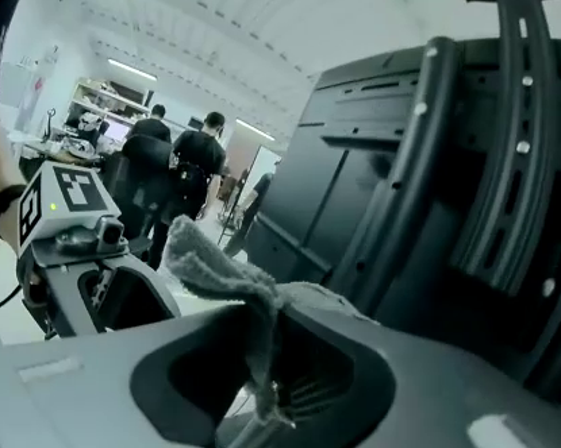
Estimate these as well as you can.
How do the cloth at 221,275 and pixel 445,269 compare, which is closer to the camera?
the cloth at 221,275
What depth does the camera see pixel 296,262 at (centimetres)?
roughly 45 centimetres
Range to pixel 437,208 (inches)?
roughly 10 inches
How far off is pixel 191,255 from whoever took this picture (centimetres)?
roughly 8 centimetres
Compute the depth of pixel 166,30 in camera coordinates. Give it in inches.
roughly 82 inches
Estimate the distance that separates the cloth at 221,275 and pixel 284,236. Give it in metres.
roughly 0.44 metres
